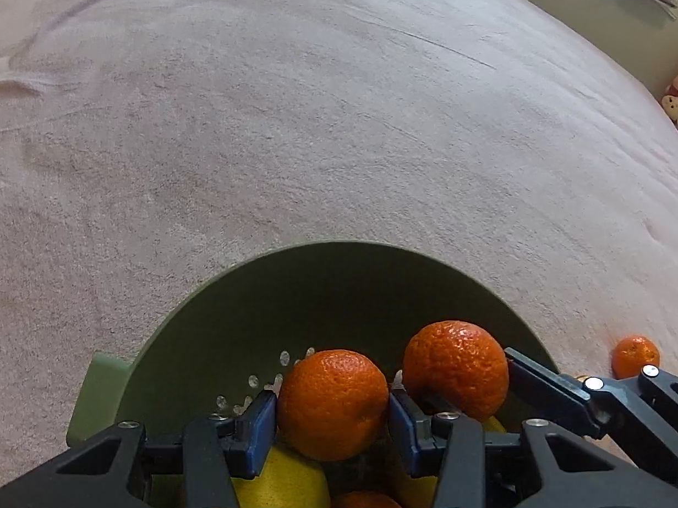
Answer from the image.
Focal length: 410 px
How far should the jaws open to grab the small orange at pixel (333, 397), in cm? It's about 3.8cm across.
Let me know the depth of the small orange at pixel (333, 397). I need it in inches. That's 5.4in.
